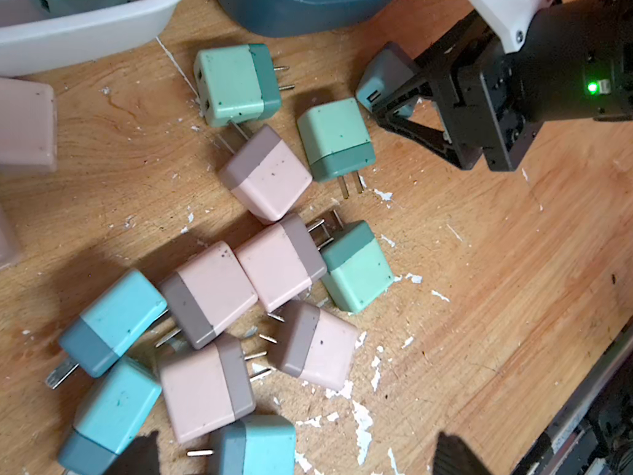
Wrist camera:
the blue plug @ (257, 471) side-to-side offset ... 0.7 inches left.
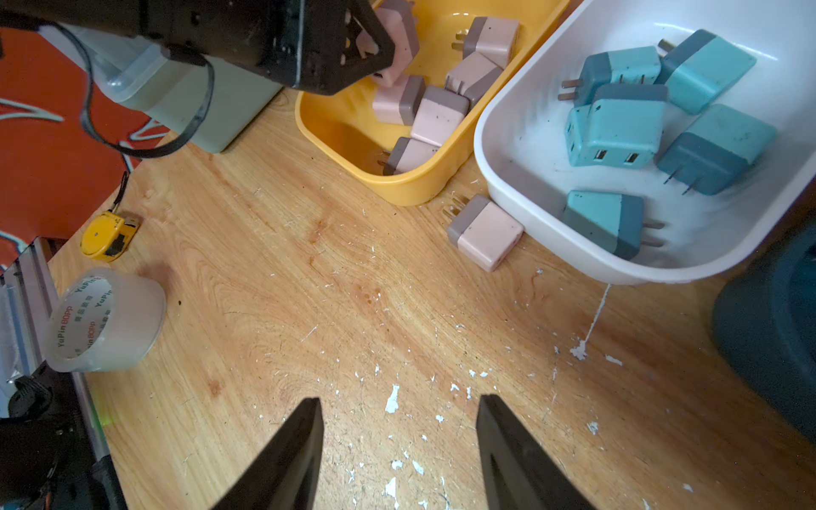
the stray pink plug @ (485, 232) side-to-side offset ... 2.6 inches right.
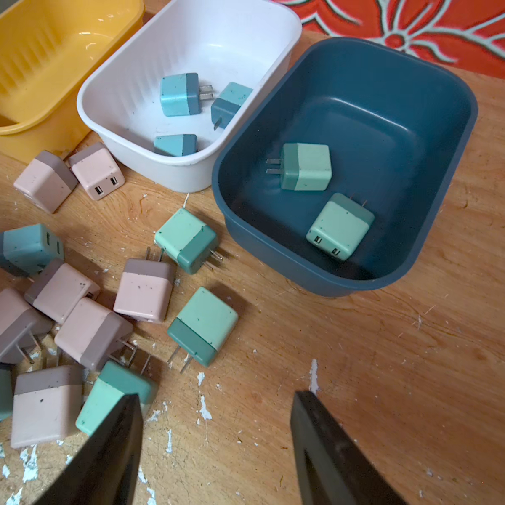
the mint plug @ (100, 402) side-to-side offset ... 3.3 inches left.
